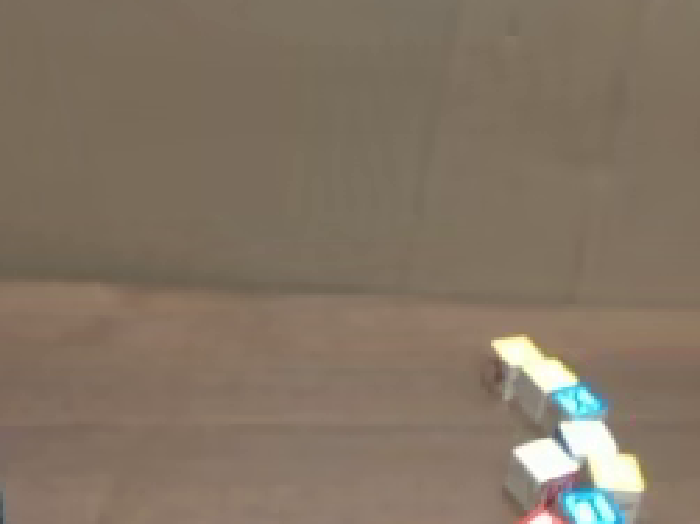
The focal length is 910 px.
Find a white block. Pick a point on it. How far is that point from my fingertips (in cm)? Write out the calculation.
Where the fingertips would meet: pixel (451, 504), depth ≈ 9.5 cm
White block: pixel (542, 469), depth ≈ 53.8 cm
Ahead = object depth − fingertip depth = 53.8 − 9.5 = 44.3 cm
Right of the fingertips ≈ 5.0 cm
Down from the fingertips ≈ 13.6 cm
Total distance = √(ahead² + right² + down²) = √(44.3² + 5.0² + 13.6²) = 46.6 cm
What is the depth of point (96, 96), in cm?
64.0
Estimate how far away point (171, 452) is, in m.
0.54
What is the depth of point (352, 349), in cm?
66.5
